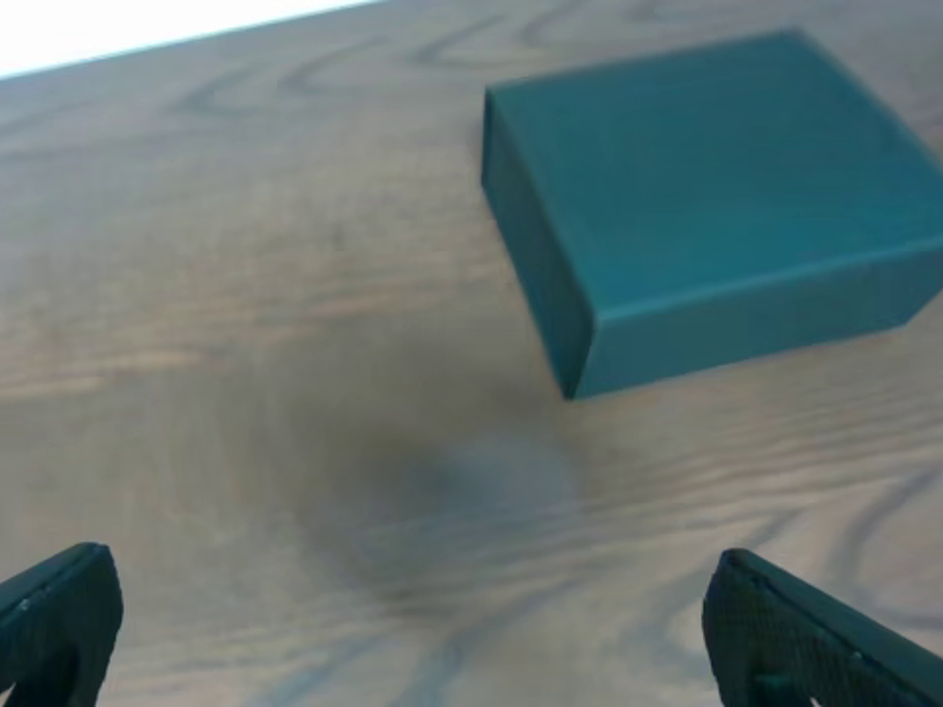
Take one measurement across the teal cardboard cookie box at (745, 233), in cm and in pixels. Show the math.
Physical size ≈ 18.4 cm
Edge pixels: (703, 47), (772, 350)
Size in the image = √((772 - 703)² + (350 - 47)²) = 311 px
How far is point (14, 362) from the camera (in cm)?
39.6
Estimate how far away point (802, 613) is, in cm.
7.3
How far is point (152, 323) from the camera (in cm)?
40.6
